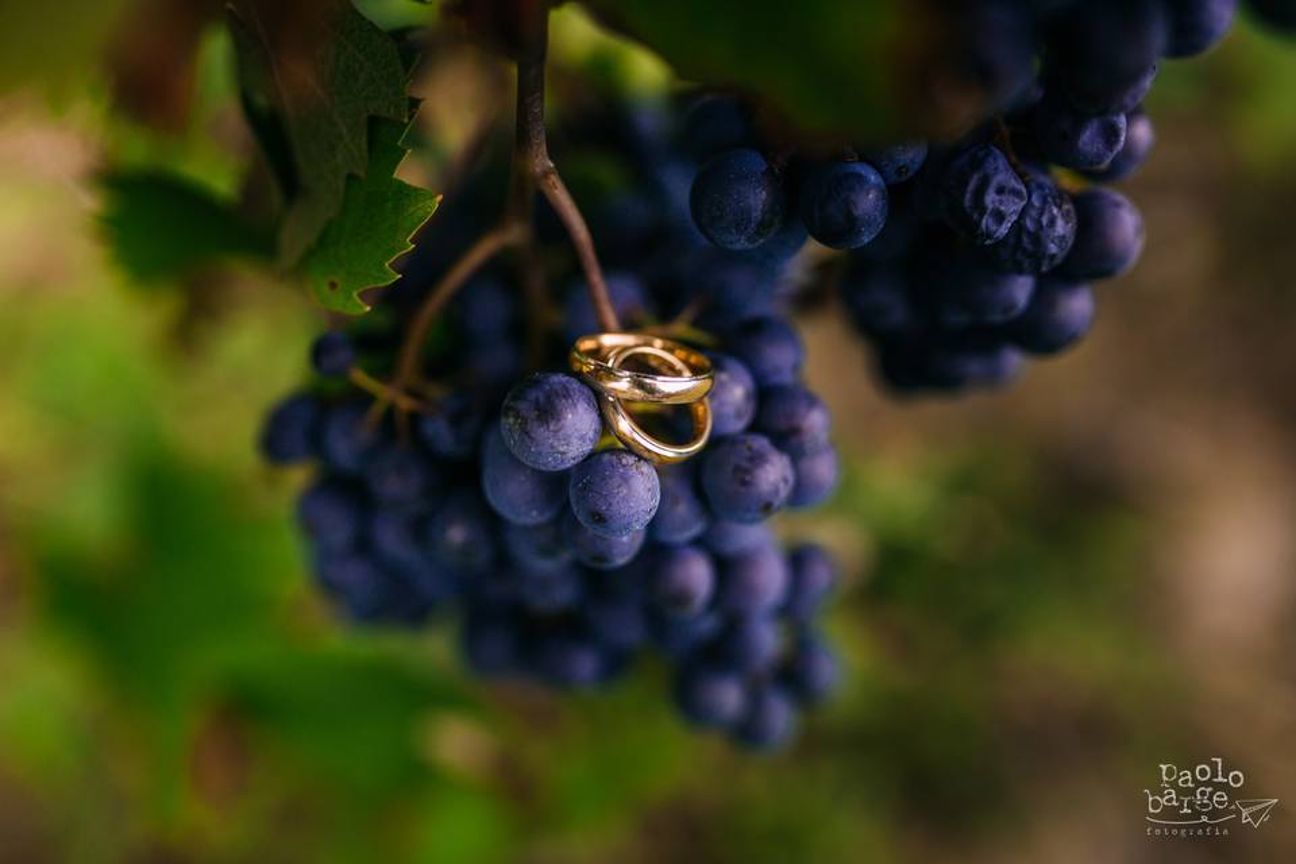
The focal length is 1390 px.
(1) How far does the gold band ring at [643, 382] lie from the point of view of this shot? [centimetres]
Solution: Around 20 centimetres.
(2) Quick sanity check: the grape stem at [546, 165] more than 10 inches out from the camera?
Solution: Nope.
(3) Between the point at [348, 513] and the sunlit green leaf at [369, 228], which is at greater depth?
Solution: The point at [348, 513].
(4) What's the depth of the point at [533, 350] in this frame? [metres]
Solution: Around 0.23 metres.
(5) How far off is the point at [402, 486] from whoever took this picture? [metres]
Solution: Around 0.23 metres.
